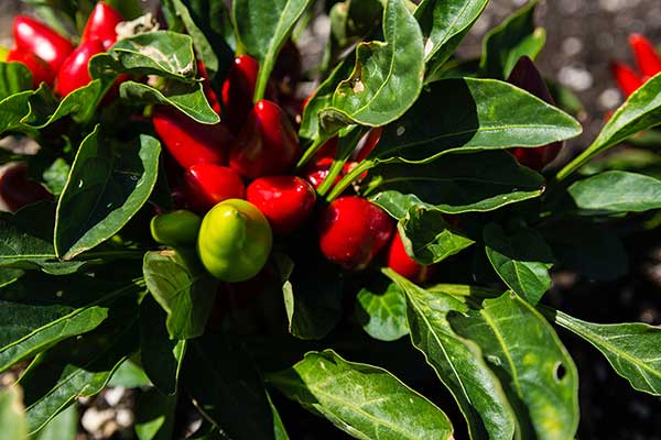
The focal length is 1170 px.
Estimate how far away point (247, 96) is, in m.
0.375
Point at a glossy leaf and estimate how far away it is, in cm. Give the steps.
Pixel: (454, 185)
Endpoints: (368, 189), (542, 178)
Span in pixels = sqrt((542 - 368)^2 + (189 - 178)^2) = 174 px
True span: about 5.2 cm
Depth = focal length * true span / span in pixels = 1170 * 5.2 / 174 = 35.0 cm
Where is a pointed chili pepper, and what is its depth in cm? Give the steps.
Pixel: (191, 138)
Endpoints: (152, 119), (226, 154)
Span in pixels = sqrt((226 - 152)^2 + (154 - 119)^2) = 82 px
True span: about 2.5 cm
Depth = focal length * true span / span in pixels = 1170 * 2.5 / 82 = 35.7 cm
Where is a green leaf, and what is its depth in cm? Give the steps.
Pixel: (473, 122)
Endpoints: (385, 131), (572, 118)
Span in pixels = sqrt((572 - 385)^2 + (131 - 118)^2) = 187 px
True span: about 5.4 cm
Depth = focal length * true span / span in pixels = 1170 * 5.4 / 187 = 33.8 cm
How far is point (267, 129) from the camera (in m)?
0.350
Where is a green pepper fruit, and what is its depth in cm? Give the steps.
Pixel: (235, 241)
Endpoints: (230, 282), (238, 199)
Span in pixels = sqrt((238 - 230)^2 + (282 - 199)^2) = 83 px
True span: about 2.3 cm
Depth = focal length * true span / span in pixels = 1170 * 2.3 / 83 = 32.4 cm
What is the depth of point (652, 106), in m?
0.341
